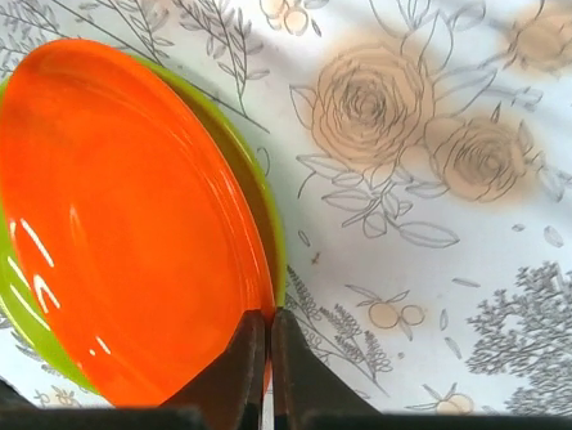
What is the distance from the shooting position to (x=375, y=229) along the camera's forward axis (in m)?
0.18

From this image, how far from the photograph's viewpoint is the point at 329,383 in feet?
0.29

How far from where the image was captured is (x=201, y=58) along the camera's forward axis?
7.44 inches

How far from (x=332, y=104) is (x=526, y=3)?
0.07 metres

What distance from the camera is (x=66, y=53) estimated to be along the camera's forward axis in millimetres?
166

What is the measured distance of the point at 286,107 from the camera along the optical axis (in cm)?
18.4

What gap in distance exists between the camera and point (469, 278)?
18.0 cm

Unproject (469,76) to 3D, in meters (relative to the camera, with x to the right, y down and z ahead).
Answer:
(0.058, -0.043, 0.163)

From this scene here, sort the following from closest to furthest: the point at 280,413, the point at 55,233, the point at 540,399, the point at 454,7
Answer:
the point at 280,413, the point at 454,7, the point at 540,399, the point at 55,233

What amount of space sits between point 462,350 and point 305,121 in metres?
0.10

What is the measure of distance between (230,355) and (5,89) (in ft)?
0.47

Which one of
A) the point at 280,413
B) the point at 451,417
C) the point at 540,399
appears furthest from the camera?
the point at 540,399

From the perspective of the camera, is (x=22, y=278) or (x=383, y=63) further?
(x=22, y=278)

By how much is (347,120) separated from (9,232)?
14.3cm

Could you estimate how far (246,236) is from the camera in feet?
0.46

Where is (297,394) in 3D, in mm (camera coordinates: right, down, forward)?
(2, 30, 82)

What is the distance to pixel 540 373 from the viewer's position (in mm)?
181

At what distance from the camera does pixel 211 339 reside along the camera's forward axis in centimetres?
17.8

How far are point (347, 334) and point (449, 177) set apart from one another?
0.07 meters

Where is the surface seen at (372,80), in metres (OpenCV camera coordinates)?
(0.029, -0.044, 0.173)

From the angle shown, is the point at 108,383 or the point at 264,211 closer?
the point at 264,211

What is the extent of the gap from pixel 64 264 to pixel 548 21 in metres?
0.19

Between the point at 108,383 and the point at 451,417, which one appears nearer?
the point at 451,417
